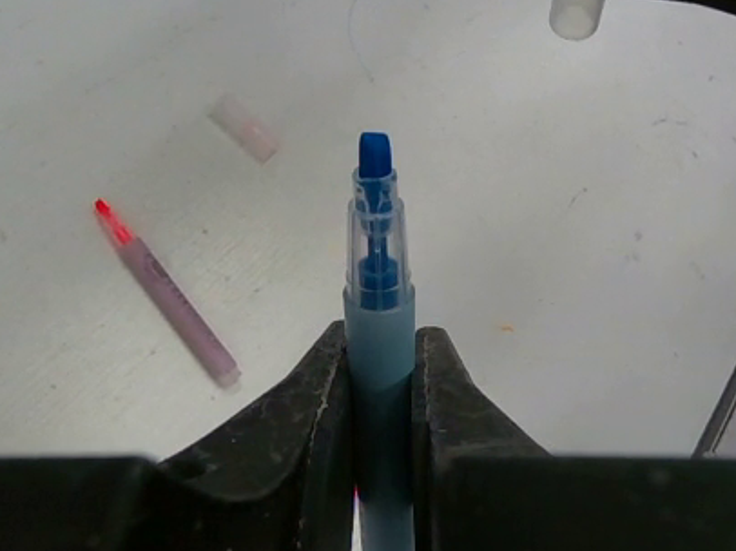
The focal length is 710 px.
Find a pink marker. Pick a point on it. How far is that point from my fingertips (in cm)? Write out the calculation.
Where the fingertips would meet: pixel (390, 342), depth ≈ 14.9 cm
Pink marker: pixel (133, 251), depth ≈ 33.0 cm
Ahead = object depth - fingertip depth = 33.0 - 14.9 = 18.1 cm
Right of the fingertips ≈ -12.6 cm
Down from the fingertips ≈ -2.2 cm
Total distance = √(ahead² + right² + down²) = √(18.1² + (-12.6)² + (-2.2)²) = 22.2 cm
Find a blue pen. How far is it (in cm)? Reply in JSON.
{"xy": [379, 290], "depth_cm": 10.3}
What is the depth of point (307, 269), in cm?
37.0
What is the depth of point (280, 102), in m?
0.40
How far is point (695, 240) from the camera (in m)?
0.50
